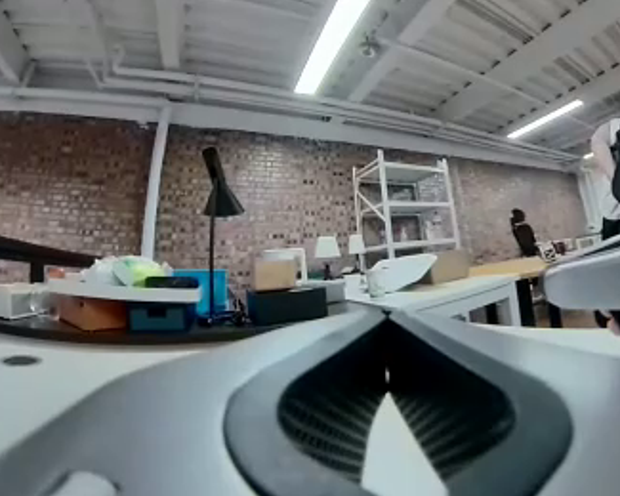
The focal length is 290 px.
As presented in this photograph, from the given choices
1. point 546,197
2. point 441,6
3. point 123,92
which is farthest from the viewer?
point 546,197

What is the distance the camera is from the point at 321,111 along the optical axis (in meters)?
3.020

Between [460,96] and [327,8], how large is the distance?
2.317m

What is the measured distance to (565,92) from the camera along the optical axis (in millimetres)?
2793

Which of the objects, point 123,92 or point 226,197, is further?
point 123,92

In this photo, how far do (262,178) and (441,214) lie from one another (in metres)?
2.362

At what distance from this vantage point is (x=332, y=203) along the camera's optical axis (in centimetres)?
332.3

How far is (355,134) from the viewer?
11.390 ft

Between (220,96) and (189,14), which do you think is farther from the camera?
(220,96)

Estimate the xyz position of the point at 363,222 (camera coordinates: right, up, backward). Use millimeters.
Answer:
(625, 294, -3402)

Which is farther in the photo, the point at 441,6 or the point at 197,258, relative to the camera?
the point at 197,258

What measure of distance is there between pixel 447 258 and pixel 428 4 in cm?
188.1

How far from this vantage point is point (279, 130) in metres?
3.193

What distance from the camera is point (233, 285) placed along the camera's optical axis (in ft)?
9.661

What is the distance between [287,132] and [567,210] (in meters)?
6.427

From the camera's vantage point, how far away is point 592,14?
1252 mm

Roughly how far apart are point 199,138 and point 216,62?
84.2cm

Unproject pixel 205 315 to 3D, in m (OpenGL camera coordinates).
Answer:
(-0.346, -0.229, -0.993)

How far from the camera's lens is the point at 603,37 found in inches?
62.20

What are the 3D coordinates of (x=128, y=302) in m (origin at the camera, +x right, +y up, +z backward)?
(-0.453, -0.150, -0.721)

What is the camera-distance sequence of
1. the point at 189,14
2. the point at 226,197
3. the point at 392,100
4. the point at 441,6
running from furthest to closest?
the point at 392,100 > the point at 189,14 > the point at 441,6 > the point at 226,197

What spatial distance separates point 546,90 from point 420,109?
1.970 metres

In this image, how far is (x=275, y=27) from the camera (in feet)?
7.206
